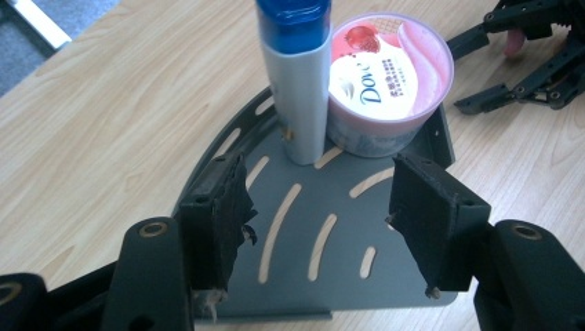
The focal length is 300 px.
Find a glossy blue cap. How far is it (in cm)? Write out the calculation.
Location: (295, 24)
Endpoints: (260, 26), (329, 26)
Apparent size = 329 − 260 = 69 px
Physical size ≈ 2.9 cm
Depth = focal length × physical size / apparent size = 300 × 2.9 / 69 = 12.6 cm
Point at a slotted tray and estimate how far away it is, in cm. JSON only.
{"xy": [322, 203], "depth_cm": 25.9}
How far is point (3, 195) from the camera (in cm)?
28.7
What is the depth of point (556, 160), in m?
0.256
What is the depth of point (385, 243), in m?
0.244
